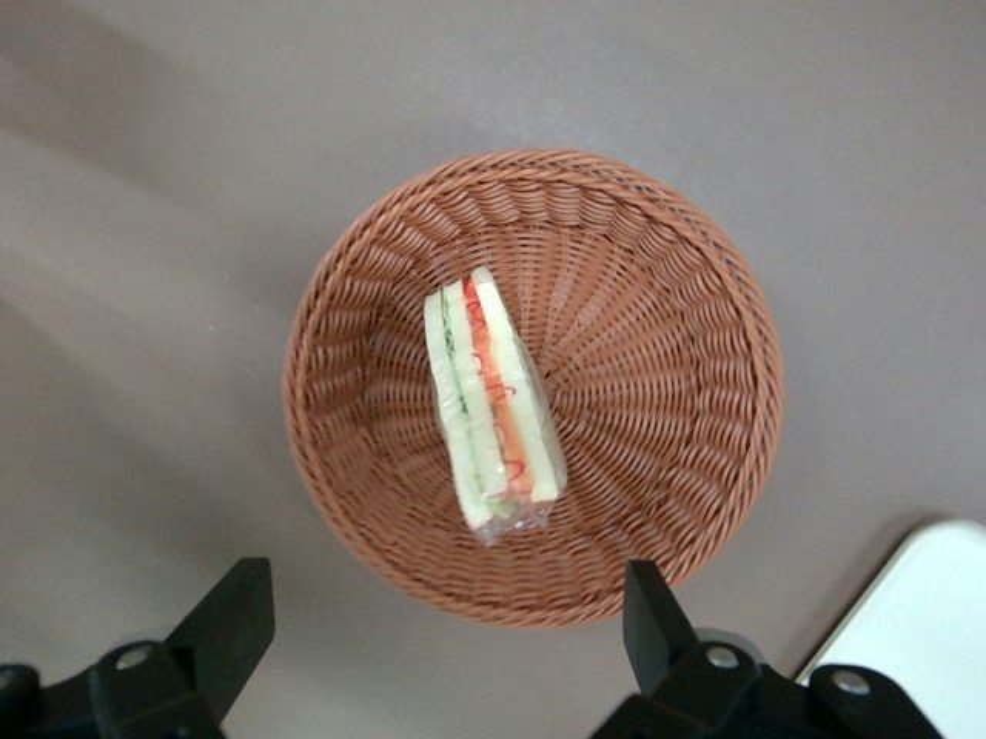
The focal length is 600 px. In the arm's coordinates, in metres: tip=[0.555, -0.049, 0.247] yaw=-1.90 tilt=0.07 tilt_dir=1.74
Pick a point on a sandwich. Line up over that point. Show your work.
Sandwich: at (492, 413)
Where the gripper would land: (488, 425)
Offset right in the picture ≈ 0.002 m
Offset up in the picture ≈ 0.005 m
Picture right, in the arm's axes = (cos(yaw), sin(yaw)) = (cos(-1.90), sin(-1.90)) = (-0.323, -0.946)
Picture up, in the arm's axes = (-sin(yaw), cos(yaw)) = (0.946, -0.323)
Move = offset right * picture right + offset up * picture up = 0.002 * (-0.323, -0.946) + 0.005 * (0.946, -0.323) = (0.004, -0.004) m
Goal = tip + move = (0.555, -0.049) + (0.004, -0.004) = (0.559, -0.053) m
Distance to move = sqrt(0.004^2 + (-0.004)^2) = 0.006 m
Lined up before the move (within 0.02 m)? 0.006 < 0.02, so yes
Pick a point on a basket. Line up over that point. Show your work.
Basket: at (678, 307)
Where the gripper would land: (488, 425)
Offset right in the picture ≈ 0.113 m
Offset up in the picture ≈ 0.051 m
Picture right, in the arm's axes = (cos(yaw), sin(yaw)) = (cos(-1.90), sin(-1.90)) = (-0.323, -0.946)
Picture up, in the arm's axes = (-sin(yaw), cos(yaw)) = (0.946, -0.323)
Move = offset right * picture right + offset up * picture up = 0.113 * (-0.323, -0.946) + 0.051 * (0.946, -0.323) = (0.012, -0.123) m
Goal = tip + move = (0.555, -0.049) + (0.012, -0.123) = (0.567, -0.172) m
Distance to move = sqrt(0.012^2 + (-0.123)^2) = 0.124 m
Lined up before the move (within 0.02 m)? 0.124 >= 0.02, so no
